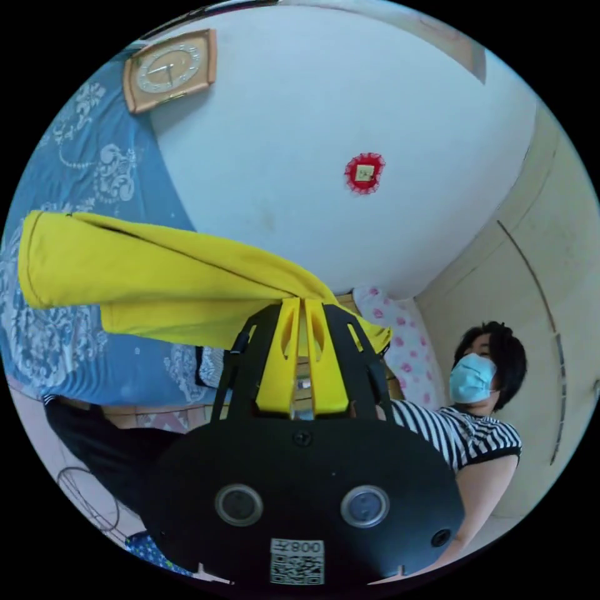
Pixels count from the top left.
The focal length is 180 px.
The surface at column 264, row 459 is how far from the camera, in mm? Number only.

40

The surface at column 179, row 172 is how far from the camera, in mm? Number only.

607

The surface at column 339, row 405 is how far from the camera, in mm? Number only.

61

